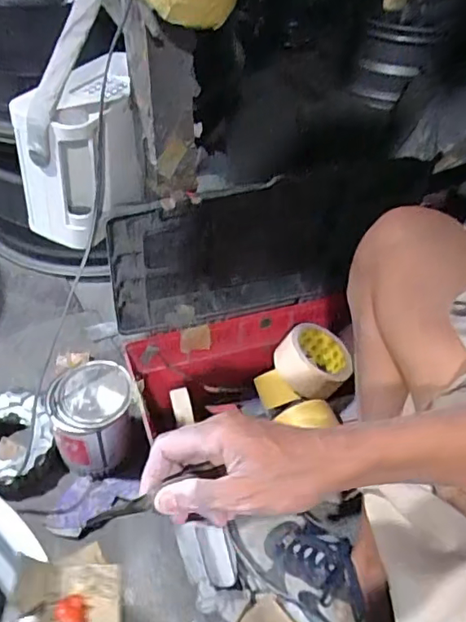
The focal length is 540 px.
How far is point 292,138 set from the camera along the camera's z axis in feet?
3.691

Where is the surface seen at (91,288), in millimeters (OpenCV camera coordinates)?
(-261, -41, 980)

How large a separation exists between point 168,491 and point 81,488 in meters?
0.394

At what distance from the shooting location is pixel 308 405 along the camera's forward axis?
2.395 ft

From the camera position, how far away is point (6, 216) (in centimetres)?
94.7

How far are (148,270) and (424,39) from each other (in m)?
0.873

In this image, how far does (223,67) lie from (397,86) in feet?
1.492

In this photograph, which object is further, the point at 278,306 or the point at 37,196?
the point at 278,306

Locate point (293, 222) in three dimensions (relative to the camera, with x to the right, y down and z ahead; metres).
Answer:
(0.076, -0.114, 0.699)

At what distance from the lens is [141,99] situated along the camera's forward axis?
0.562 m

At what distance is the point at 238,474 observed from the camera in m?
0.375

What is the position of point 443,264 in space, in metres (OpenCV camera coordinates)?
(0.187, -0.042, 0.500)

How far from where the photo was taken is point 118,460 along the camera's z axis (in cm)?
73.6

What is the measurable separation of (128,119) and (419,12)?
85.0 cm

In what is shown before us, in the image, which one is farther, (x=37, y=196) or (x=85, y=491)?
(x=85, y=491)

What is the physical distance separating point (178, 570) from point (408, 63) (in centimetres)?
107.4

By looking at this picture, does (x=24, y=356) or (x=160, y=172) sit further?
(x=24, y=356)

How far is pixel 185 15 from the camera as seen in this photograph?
1.441ft

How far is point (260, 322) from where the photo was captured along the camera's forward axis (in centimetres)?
77.1

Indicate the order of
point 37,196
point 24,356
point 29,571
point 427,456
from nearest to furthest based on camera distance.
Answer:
point 29,571 < point 427,456 < point 37,196 < point 24,356

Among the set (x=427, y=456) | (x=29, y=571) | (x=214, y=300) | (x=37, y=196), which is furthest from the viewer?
(x=214, y=300)

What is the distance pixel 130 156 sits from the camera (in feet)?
2.061

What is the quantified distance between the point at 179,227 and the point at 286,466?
1.132ft
